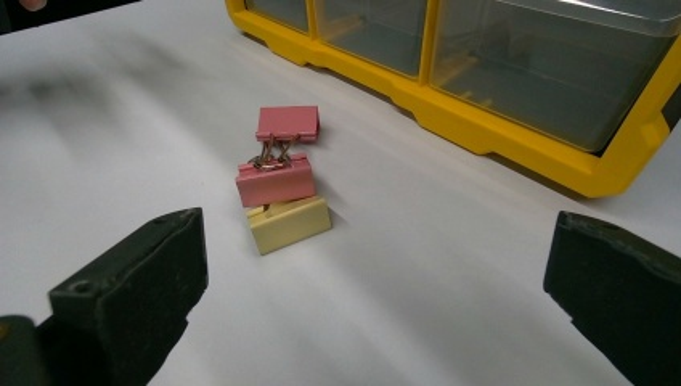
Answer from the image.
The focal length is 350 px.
Report the longest visible dimension of the yellow clip. Reply in plain English. Answer: It's 41 millimeters long.
Estimate the yellow clip's real width, not how big it looks in the image. Reply in plain English. Answer: About 21 millimeters, judging by the image.
In this picture, how far from the camera is the yellow clip? Reply in plain English. Answer: It's roughly 182 millimeters from the lens.
